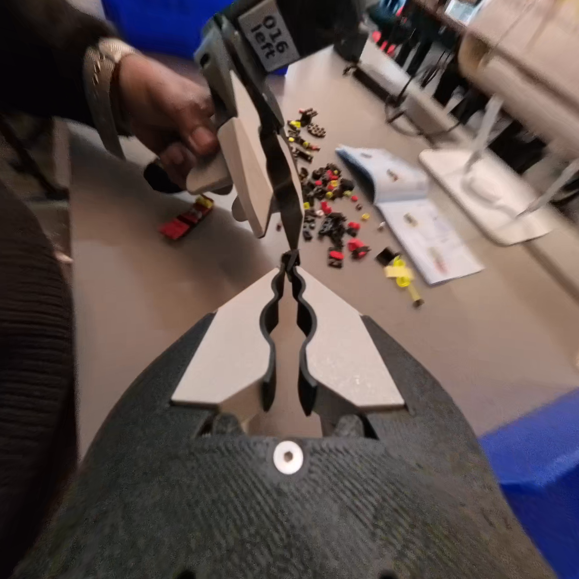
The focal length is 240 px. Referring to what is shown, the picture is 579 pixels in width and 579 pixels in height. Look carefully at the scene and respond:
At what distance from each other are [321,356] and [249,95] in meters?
0.186

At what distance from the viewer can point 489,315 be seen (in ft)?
0.945

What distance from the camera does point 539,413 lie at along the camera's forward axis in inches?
8.78

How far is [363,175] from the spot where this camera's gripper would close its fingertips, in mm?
293

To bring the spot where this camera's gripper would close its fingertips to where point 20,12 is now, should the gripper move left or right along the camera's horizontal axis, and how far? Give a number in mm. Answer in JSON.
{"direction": "left", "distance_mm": 187}

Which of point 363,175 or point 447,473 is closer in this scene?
point 447,473

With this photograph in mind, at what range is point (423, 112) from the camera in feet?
1.880

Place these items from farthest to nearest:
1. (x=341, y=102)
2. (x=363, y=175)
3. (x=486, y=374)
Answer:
(x=341, y=102)
(x=363, y=175)
(x=486, y=374)

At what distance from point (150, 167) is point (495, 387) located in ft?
1.263

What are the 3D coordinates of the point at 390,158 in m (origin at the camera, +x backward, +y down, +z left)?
(-0.399, -0.216, -0.166)

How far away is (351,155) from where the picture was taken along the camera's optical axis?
364 millimetres

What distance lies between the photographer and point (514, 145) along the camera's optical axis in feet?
5.176

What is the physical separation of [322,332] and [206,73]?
6.14 inches

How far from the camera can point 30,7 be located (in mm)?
169

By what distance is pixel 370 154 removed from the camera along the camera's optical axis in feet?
1.279

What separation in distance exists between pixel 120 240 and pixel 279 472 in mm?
239

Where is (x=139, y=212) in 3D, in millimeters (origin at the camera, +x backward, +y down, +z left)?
(-236, -75, 146)

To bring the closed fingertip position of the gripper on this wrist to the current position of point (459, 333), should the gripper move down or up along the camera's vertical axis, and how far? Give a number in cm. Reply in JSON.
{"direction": "down", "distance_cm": 6.2}

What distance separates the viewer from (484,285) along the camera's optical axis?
0.314 meters

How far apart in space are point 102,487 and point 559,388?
1.283ft

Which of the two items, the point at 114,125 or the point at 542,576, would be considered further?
the point at 114,125

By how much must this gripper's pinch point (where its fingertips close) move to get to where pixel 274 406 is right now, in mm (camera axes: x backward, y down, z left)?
(-30, 102, 11)

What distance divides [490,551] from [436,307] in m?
0.271

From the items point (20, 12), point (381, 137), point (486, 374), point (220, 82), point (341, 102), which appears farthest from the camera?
point (341, 102)

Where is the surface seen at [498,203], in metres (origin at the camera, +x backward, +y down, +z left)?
(-0.421, -0.149, -0.362)

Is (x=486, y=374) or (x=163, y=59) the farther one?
(x=163, y=59)

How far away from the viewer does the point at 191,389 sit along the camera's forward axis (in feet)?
0.220
